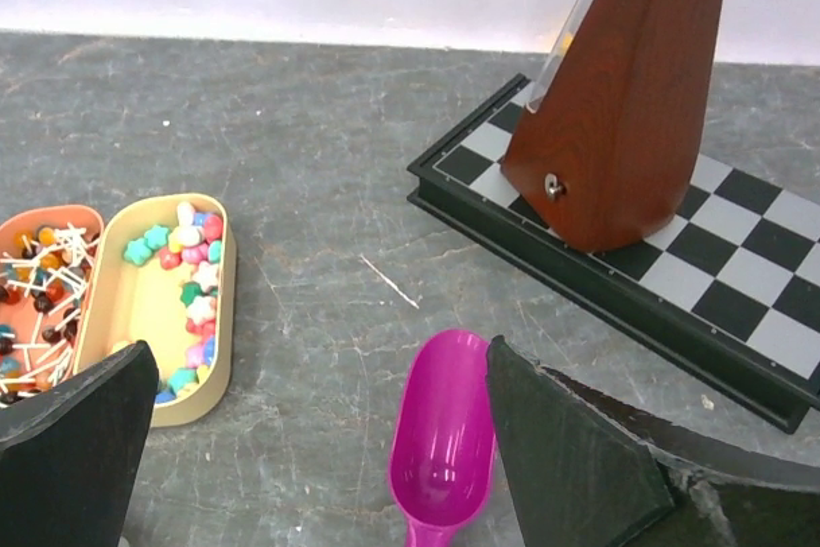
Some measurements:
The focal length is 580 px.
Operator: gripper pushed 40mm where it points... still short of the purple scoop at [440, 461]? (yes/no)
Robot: yes
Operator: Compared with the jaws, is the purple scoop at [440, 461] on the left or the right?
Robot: The purple scoop at [440, 461]? right.
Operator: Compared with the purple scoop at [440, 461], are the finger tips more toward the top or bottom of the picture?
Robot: The finger tips are closer to the top edge than the purple scoop at [440, 461].
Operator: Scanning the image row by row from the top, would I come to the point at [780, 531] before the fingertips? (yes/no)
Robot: No.
